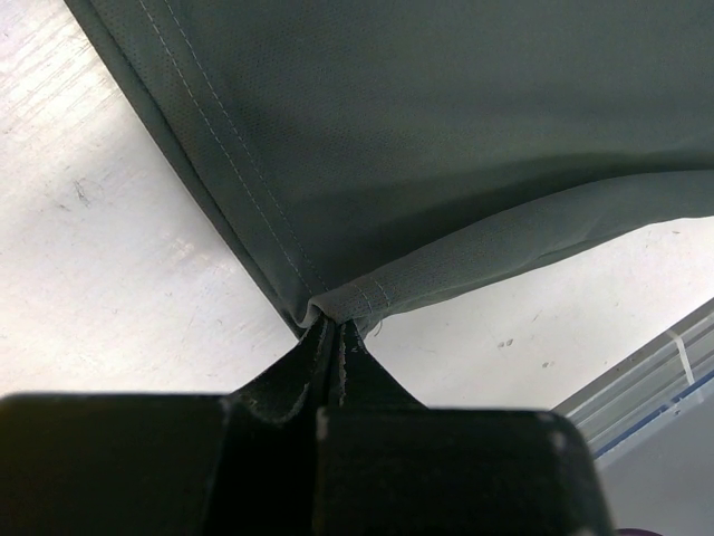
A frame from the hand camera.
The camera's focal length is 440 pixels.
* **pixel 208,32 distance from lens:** 13 cm
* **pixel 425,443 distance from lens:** 3 cm
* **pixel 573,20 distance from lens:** 17 cm
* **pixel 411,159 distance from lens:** 17 cm
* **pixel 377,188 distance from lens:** 18 cm
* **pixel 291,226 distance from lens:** 17 cm
